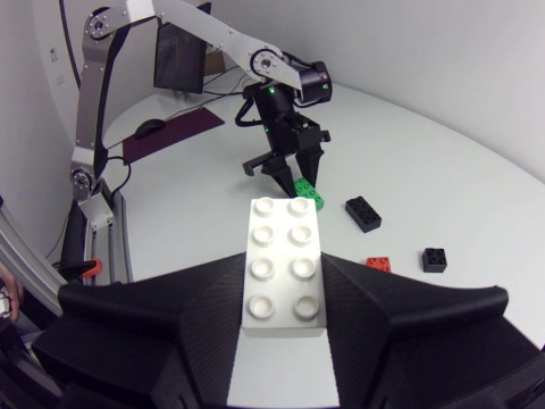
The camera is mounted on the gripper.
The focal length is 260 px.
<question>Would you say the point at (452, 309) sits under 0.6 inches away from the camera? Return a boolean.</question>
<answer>false</answer>
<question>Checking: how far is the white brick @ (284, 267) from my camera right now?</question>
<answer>4.3 inches</answer>
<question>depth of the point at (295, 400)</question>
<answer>8.7 inches</answer>
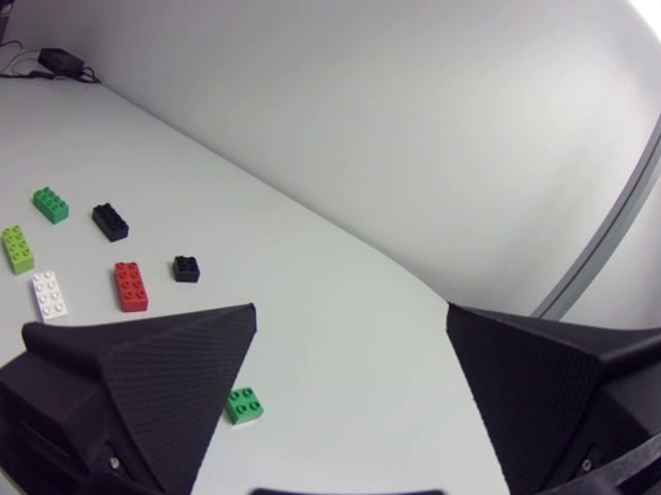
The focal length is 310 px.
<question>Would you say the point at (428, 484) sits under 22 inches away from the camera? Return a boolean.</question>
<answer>true</answer>
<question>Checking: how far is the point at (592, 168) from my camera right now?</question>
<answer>25.7 inches</answer>
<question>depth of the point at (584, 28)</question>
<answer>19.1 inches</answer>
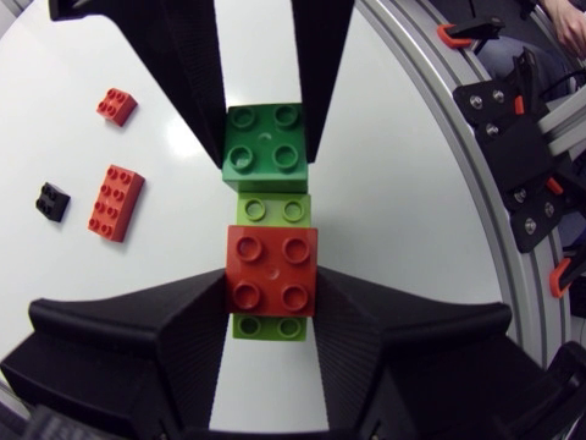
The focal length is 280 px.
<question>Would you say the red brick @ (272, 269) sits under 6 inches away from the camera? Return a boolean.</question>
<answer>true</answer>
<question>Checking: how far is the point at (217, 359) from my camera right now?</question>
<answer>3.4 inches</answer>
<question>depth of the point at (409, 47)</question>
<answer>8.6 inches</answer>
